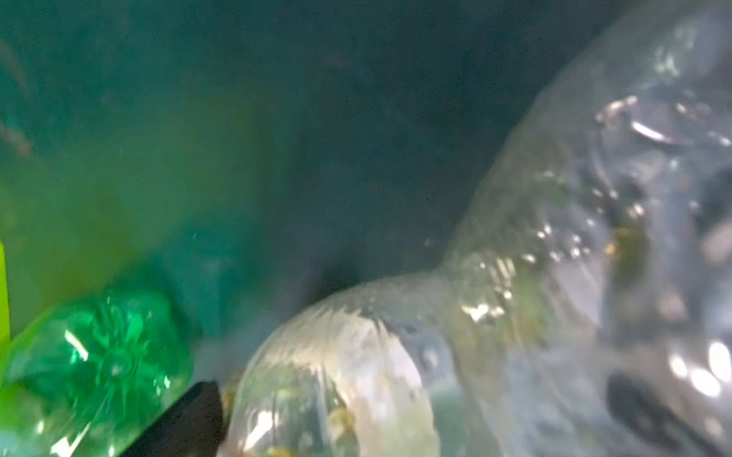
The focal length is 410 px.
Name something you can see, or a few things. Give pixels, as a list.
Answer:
- clear orange-labelled bottle [350, 432]

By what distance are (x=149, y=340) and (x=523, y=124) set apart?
16.5 centimetres

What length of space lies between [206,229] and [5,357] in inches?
3.53

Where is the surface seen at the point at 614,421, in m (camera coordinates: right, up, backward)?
(0.053, -0.038, -0.089)

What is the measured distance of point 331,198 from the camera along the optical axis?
121 mm

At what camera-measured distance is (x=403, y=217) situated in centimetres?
11.1

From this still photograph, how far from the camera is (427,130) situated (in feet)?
0.312

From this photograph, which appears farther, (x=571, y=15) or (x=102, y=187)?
(x=102, y=187)

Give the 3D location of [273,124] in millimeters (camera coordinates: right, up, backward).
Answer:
(-27, 29, -118)

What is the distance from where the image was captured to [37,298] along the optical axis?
274mm

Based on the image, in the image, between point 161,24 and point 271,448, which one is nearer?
point 271,448

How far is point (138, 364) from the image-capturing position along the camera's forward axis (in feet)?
0.573

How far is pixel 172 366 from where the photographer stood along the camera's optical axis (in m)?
0.185

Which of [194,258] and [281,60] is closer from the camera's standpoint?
[281,60]

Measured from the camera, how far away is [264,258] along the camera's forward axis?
149 mm

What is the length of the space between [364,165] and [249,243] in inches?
2.38

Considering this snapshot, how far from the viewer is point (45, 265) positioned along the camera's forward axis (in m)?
0.246
